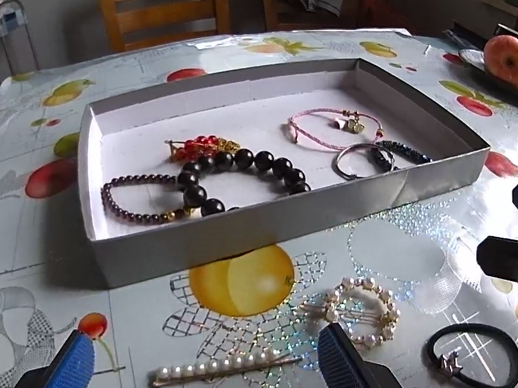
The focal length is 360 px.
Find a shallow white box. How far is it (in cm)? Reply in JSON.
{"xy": [247, 105], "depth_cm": 33.1}
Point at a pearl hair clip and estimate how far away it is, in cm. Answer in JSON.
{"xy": [334, 309], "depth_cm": 16.0}
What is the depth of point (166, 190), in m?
0.245
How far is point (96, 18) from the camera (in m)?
1.041
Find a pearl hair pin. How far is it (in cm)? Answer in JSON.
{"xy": [266, 358], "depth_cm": 15.4}
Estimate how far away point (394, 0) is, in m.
1.087
